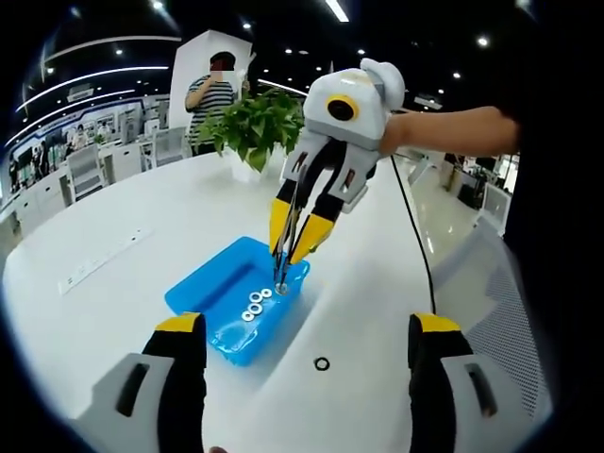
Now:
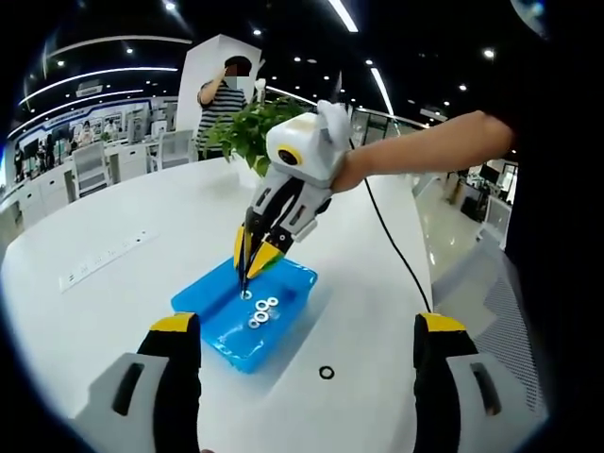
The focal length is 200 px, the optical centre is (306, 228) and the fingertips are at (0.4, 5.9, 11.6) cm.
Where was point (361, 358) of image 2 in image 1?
[358, 348]
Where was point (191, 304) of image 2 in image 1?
[185, 299]
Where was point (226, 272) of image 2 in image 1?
[219, 264]
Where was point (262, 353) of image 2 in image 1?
[257, 345]
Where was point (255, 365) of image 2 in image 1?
[249, 358]
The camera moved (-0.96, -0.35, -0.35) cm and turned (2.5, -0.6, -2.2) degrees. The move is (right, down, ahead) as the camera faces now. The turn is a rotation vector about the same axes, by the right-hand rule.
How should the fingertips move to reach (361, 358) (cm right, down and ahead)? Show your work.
In image 1: (358, 348)
Lens distortion: too large to triangulate
Depth by eye ≈ 21.5 cm
Right of the camera ≈ 7.3 cm
Down from the camera ≈ 17.1 cm
From the fingertips = (right, down, depth) - fingertips = (7.3, 17.1, 21.5) - (0.4, 5.9, 11.6) = (6.9, 11.2, 9.9) cm
Between the fingers? no
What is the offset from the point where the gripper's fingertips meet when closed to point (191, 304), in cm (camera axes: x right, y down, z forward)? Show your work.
In image 1: (185, 299)
Lens distortion: too large to triangulate
Depth by eye ≈ 21.3 cm
Right of the camera ≈ -14.8 cm
Down from the camera ≈ 9.8 cm
From the fingertips = (right, down, depth) - fingertips = (-14.8, 9.8, 21.3) - (0.4, 5.9, 11.6) = (-15.2, 3.9, 9.7) cm
Between the fingers? no
